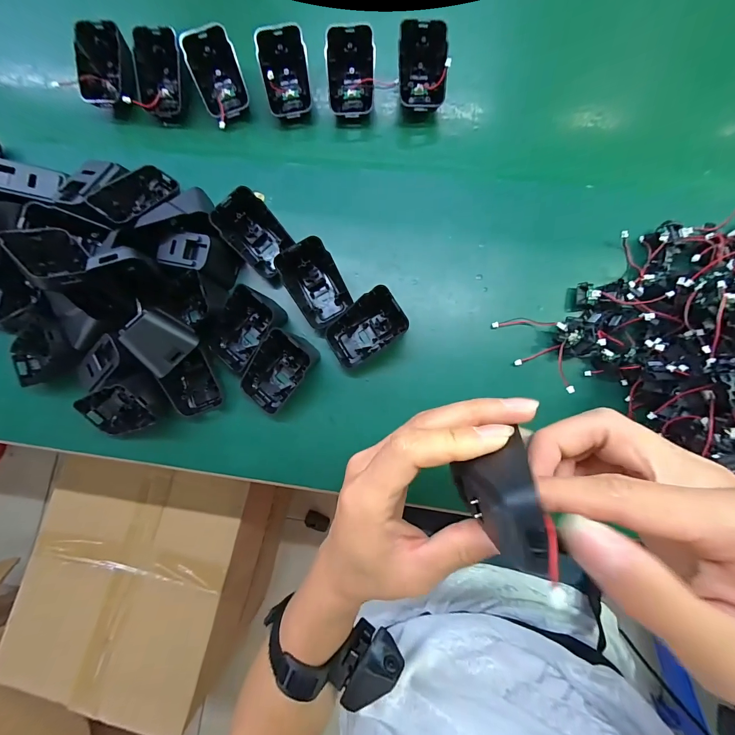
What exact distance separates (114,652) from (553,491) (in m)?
0.822

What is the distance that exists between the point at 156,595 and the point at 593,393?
0.746 m

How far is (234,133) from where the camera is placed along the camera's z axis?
343 millimetres

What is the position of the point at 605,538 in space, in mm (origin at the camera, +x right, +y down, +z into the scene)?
(90, 65, 127)

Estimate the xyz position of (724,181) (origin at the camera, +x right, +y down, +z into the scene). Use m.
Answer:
(0.894, -0.465, 0.844)

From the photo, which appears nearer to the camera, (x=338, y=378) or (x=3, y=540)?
(x=338, y=378)

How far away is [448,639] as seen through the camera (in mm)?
306

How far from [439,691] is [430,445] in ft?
0.905

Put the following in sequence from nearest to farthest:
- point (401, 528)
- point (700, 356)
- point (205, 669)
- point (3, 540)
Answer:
point (401, 528) → point (700, 356) → point (205, 669) → point (3, 540)

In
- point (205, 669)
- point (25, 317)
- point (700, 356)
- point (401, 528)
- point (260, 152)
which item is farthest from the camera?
point (205, 669)

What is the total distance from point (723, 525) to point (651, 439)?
3.8 centimetres

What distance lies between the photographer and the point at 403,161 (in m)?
0.338

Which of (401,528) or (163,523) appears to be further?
(163,523)

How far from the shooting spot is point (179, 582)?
60.4 centimetres

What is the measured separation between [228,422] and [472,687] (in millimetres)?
304

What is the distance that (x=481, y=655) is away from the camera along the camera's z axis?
0.289m

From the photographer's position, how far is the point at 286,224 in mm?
315

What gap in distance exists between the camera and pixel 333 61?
0.311m

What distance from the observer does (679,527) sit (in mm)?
122

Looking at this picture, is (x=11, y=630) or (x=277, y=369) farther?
(x=11, y=630)

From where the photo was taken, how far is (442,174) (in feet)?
1.078

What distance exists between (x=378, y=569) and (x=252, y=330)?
0.222 m

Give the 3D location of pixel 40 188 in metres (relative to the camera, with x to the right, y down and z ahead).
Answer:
(-0.301, -0.165, 0.310)
